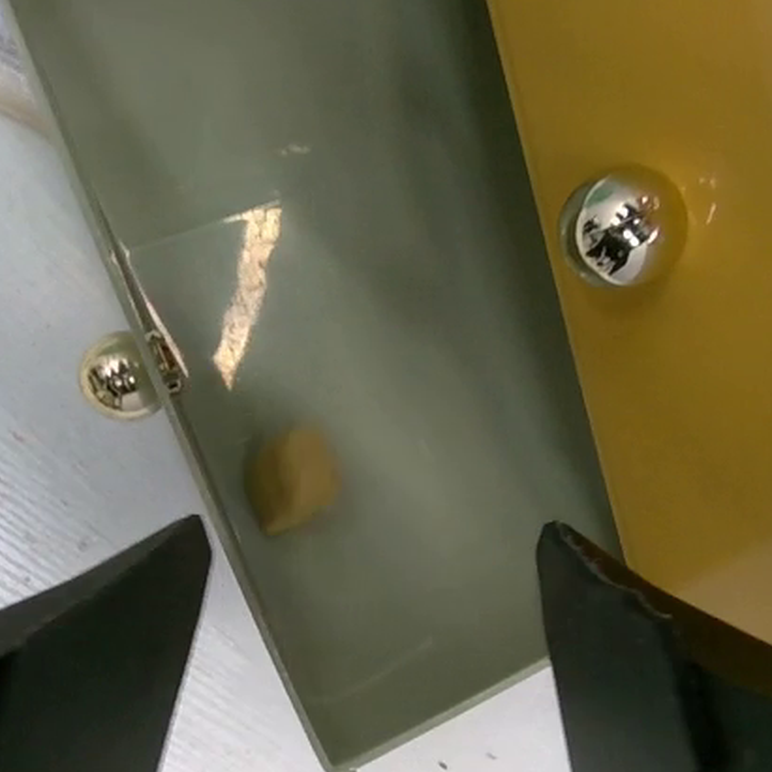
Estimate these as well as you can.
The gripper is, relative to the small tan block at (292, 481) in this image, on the right.
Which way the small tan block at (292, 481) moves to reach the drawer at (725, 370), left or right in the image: right.
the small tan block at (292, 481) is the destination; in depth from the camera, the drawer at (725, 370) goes farther
